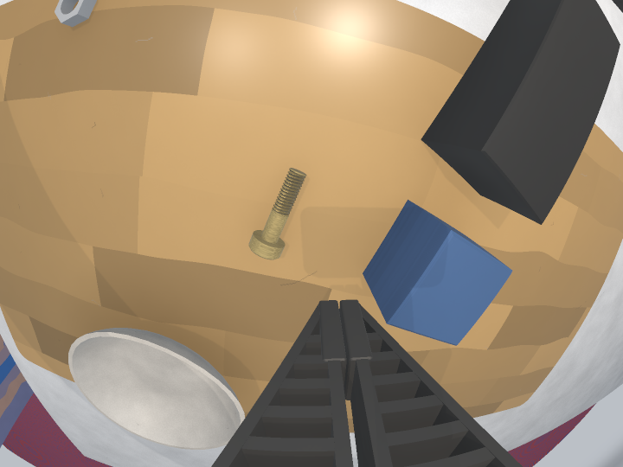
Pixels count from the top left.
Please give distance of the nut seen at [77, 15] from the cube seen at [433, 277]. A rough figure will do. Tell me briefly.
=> From the nut seen at [77, 15] to the cube seen at [433, 277] it is 196 mm.
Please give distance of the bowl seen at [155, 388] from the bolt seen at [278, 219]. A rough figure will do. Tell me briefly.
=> From the bowl seen at [155, 388] to the bolt seen at [278, 219] it is 158 mm.
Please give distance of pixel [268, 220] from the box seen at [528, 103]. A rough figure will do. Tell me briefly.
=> From pixel [268, 220] to the box seen at [528, 103] it is 111 mm.
